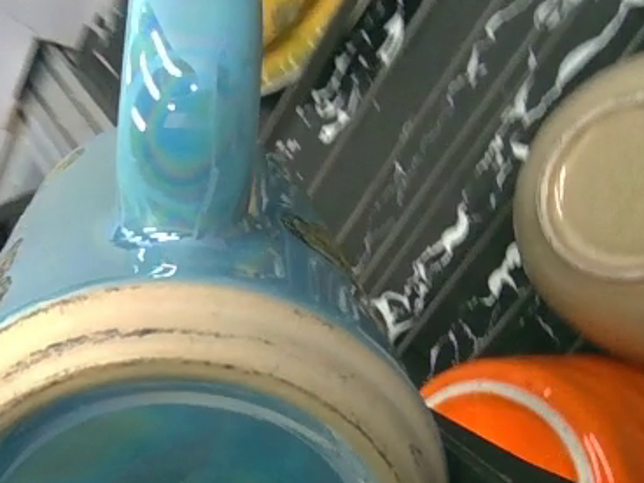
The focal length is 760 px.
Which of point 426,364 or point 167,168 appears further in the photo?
point 426,364

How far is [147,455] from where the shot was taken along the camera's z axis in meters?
0.093

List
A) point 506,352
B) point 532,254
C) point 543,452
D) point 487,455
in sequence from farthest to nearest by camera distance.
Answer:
1. point 506,352
2. point 532,254
3. point 543,452
4. point 487,455

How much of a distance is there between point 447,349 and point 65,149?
1.374 ft

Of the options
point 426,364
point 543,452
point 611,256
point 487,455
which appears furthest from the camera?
point 426,364

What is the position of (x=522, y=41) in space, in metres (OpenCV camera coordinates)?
(0.090, -0.091, 0.385)

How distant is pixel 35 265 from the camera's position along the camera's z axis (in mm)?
103

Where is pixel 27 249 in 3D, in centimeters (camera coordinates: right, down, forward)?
(-4.5, 0.1, 11.2)

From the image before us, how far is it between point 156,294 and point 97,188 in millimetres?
41

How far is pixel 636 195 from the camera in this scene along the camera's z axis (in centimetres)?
25.3

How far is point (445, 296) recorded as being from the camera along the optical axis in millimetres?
393

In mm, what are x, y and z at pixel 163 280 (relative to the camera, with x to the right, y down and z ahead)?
(-20, 5, 93)

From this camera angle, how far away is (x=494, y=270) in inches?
14.86

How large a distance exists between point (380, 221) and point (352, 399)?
0.333m

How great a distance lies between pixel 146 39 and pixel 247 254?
31mm

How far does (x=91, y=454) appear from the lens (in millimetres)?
92

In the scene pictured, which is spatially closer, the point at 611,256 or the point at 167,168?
the point at 167,168

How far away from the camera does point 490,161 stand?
38.6 centimetres

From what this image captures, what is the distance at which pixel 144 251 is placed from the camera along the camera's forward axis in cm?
9.9

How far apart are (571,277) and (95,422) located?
8.19 inches

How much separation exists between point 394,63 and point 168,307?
1.180 feet

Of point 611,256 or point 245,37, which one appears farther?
point 611,256

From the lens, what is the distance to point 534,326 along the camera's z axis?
1.184 ft
